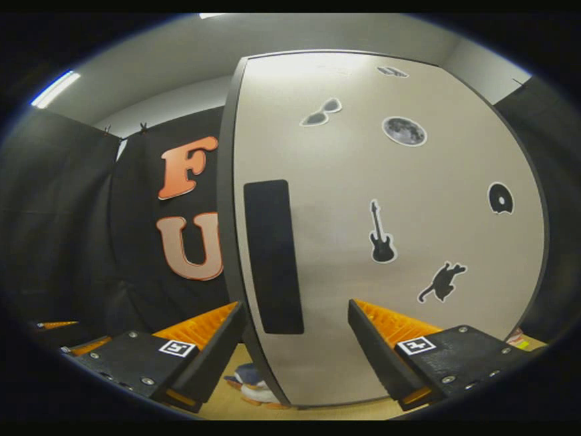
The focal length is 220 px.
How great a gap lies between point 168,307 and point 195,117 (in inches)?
35.75

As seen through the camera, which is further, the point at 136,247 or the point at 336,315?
the point at 136,247

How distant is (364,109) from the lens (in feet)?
0.60

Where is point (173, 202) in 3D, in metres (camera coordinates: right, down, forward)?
(-0.440, -0.070, 0.704)

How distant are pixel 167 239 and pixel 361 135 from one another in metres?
0.78

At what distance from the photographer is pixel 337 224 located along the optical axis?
0.17 meters

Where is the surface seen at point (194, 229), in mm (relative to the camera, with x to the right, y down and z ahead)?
(-344, 45, 701)

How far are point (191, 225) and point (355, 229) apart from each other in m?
0.67

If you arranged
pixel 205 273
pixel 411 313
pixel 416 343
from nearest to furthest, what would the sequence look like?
1. pixel 416 343
2. pixel 411 313
3. pixel 205 273

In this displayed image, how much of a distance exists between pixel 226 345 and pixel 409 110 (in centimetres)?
29.0

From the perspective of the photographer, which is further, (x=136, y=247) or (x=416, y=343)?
(x=136, y=247)

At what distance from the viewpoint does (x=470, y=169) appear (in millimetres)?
163

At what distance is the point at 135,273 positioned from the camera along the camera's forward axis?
70.9cm

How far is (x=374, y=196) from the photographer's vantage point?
6.73 inches

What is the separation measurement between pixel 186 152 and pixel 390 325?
0.83 m

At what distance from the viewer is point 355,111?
185 mm

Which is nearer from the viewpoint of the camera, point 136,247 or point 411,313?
point 411,313

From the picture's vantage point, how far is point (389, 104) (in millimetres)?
182

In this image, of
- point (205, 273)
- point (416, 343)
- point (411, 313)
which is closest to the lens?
point (416, 343)

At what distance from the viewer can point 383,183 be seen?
17.2 centimetres

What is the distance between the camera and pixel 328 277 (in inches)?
6.54

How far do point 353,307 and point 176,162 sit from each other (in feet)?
2.63

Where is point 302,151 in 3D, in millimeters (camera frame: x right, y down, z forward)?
(11, -68, 182)
